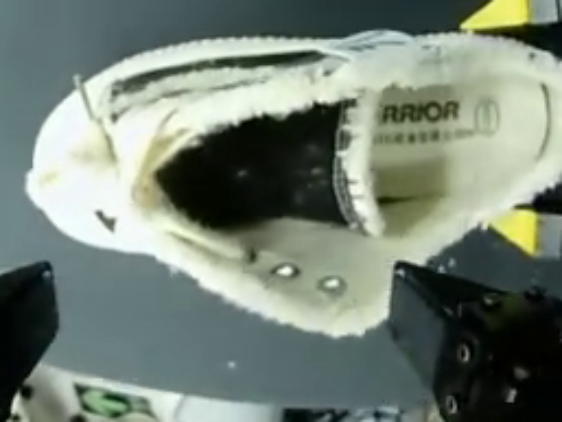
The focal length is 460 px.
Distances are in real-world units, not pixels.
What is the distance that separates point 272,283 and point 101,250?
0.158m

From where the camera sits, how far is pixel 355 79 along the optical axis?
0.143 metres

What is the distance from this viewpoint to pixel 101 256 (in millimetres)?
275

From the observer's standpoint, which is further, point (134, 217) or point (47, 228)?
point (47, 228)

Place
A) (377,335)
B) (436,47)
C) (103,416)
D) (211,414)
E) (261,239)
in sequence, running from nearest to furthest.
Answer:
1. (436,47)
2. (261,239)
3. (377,335)
4. (211,414)
5. (103,416)

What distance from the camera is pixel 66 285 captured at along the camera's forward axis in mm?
289

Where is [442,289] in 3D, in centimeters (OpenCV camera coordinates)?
(3.6, 1.8, 9.8)

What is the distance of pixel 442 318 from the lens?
0.089 m

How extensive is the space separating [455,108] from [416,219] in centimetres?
5.3

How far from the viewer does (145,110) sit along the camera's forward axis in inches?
6.29

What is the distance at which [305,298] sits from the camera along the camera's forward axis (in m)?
0.153

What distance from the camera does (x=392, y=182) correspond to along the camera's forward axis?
0.684 ft

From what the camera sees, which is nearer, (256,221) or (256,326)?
(256,221)

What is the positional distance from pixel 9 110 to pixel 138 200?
16.2 cm

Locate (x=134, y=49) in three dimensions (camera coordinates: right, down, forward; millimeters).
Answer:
(-78, -85, 228)

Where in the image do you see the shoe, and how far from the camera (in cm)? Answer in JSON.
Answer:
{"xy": [318, 176], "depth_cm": 16.2}

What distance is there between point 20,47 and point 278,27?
16.1cm

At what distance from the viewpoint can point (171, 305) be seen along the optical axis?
10.93 inches
